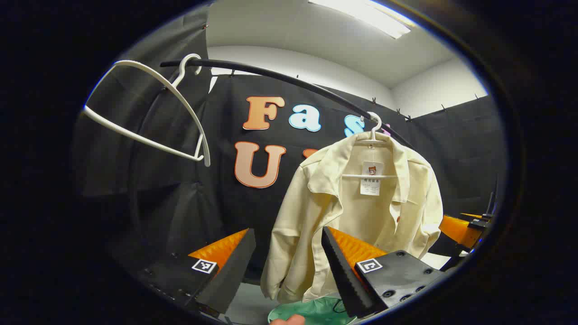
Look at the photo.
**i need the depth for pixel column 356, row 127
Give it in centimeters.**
98.5 cm

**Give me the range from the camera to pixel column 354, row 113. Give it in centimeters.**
100.0 cm

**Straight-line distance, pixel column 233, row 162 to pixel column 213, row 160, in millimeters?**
150 mm

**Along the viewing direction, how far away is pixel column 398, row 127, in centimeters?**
95.4 cm

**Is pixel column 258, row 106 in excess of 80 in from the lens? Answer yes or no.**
no

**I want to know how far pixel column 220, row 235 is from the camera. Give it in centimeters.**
82.4 cm

